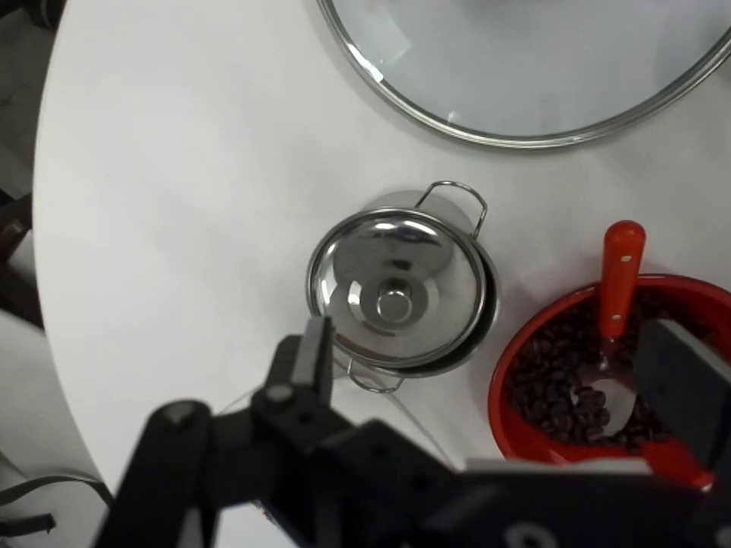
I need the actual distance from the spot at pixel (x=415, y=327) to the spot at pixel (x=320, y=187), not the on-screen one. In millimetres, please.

roughly 110 mm

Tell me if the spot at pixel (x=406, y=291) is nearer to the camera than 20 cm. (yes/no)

no

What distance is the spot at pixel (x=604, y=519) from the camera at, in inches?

roughly 3.4 in

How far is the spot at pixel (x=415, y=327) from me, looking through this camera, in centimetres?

roughly 29.5 cm

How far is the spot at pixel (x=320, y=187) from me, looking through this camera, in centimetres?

roughly 34.5 cm

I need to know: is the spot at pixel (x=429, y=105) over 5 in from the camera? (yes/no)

yes

